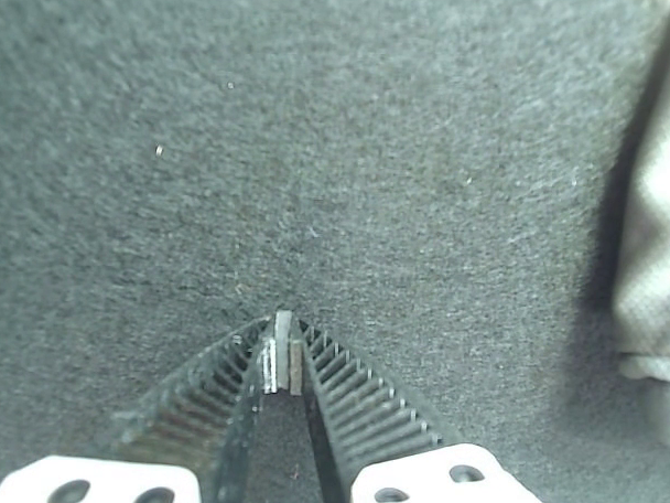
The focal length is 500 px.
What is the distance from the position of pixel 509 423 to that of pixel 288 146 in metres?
0.095

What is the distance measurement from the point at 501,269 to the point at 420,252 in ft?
0.072

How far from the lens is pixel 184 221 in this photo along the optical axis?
116 millimetres

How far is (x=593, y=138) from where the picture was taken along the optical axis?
12.3 centimetres

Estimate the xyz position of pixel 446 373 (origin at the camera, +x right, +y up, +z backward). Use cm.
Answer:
(2.9, -3.2, -13.3)

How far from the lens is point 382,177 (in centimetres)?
11.9

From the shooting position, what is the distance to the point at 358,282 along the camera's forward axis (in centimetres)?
12.5

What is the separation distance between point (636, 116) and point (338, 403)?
0.099 m

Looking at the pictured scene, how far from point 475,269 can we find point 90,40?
4.03 inches

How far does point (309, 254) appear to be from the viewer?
0.398ft

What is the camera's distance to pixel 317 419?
3.70 inches

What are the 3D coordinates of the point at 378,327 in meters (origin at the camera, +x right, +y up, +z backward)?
(0.011, -0.019, -0.128)

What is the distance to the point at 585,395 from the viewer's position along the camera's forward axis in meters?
0.140

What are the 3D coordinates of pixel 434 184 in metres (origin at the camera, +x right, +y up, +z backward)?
(0.024, 0.016, -0.121)

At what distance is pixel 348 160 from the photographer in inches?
4.60

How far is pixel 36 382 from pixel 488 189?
12.0cm

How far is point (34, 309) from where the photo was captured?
0.118 m

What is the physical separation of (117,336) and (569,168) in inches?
4.62
